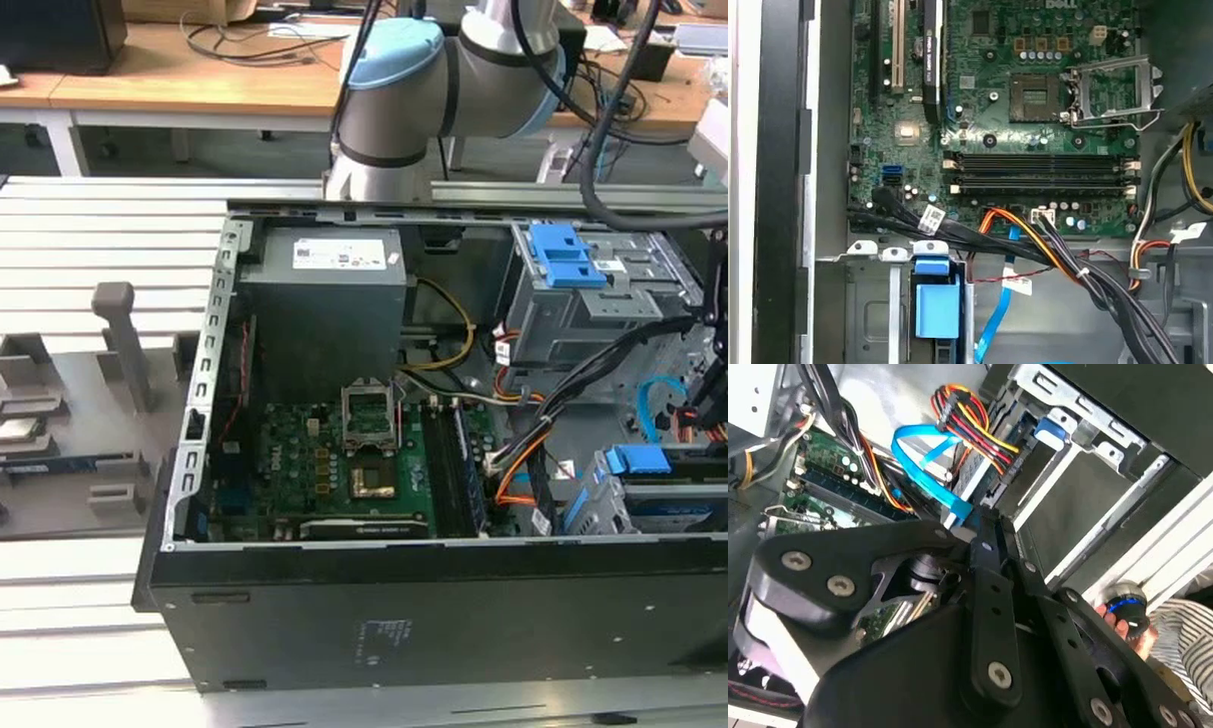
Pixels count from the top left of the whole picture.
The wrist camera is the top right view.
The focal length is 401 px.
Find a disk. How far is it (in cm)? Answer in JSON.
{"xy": [938, 305], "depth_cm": 19.7}
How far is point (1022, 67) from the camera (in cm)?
34.2
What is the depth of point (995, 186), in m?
0.330
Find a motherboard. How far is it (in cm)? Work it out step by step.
Location: (1017, 103)
Edges: (852, 114), (1112, 114)
Span in the image = 1112 - 852 = 260 px
True span ~ 21.6 cm
Distance from the camera = focal length * true span / span in the image = 401 * 21.6 / 260 = 33.3 cm
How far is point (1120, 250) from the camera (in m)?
0.340
